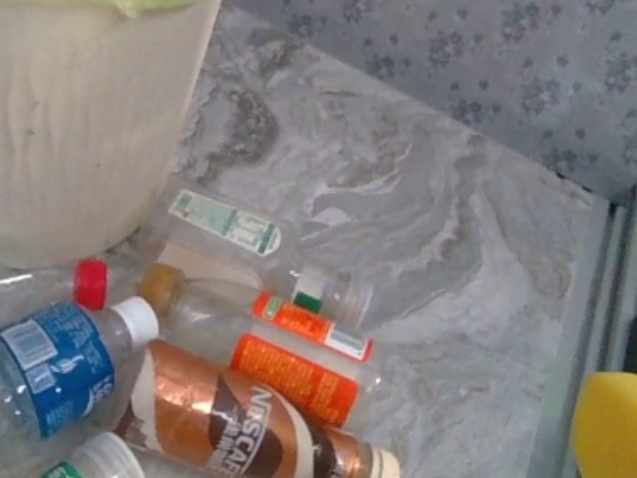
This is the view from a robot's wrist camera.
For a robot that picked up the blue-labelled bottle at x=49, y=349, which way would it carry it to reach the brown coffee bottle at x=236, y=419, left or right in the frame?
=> right
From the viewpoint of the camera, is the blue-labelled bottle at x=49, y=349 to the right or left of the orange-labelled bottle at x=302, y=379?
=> left
